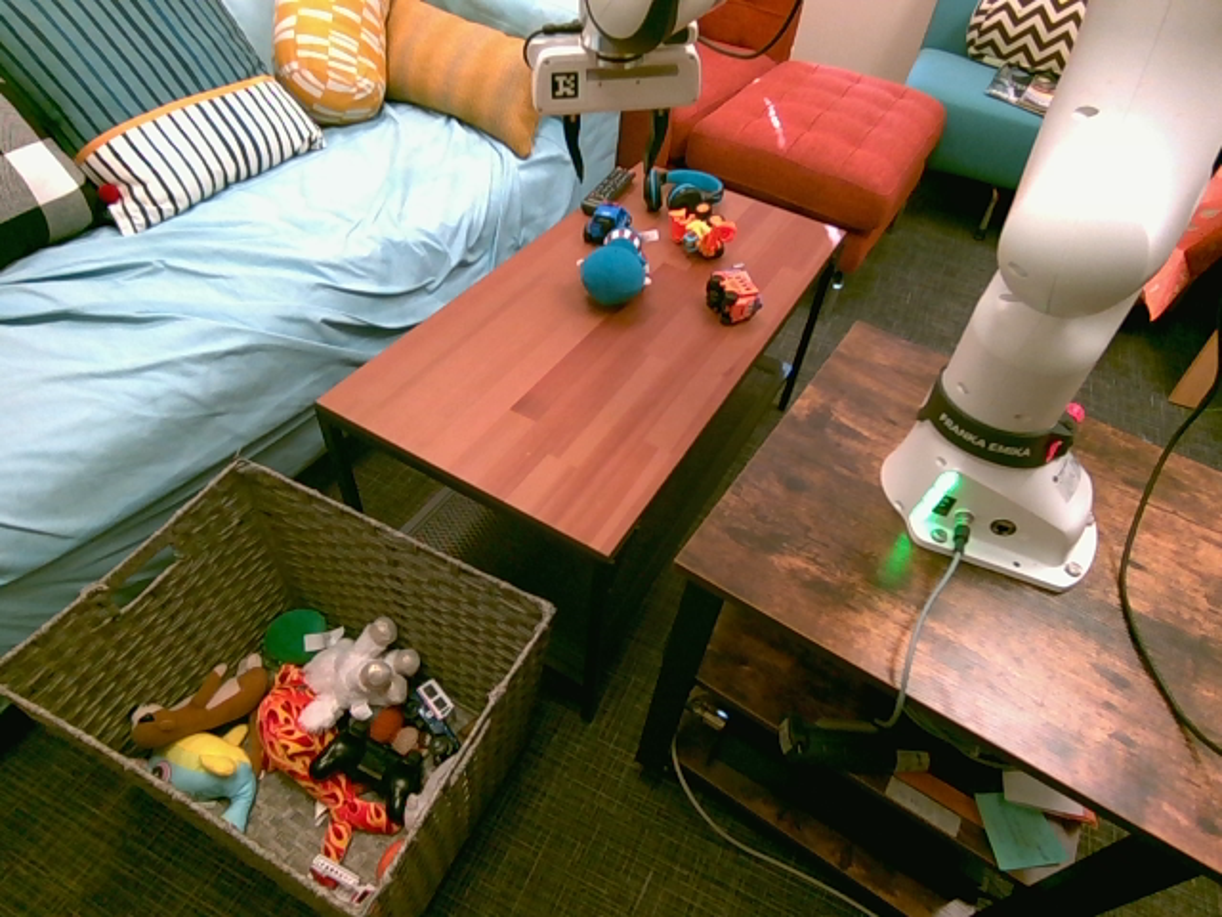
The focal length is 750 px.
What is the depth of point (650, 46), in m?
0.693
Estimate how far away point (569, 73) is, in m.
0.849
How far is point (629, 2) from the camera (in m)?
0.658
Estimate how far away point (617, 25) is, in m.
0.677
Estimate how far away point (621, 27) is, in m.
0.677
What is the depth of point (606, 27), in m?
0.686
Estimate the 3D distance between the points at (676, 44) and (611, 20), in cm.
18.0
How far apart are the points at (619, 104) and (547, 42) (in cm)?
10.7
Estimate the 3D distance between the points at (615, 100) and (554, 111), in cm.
7.3
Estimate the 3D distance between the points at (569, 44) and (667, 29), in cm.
19.2
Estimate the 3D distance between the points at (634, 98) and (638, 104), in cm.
0.9
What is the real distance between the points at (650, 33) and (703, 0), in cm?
7.3
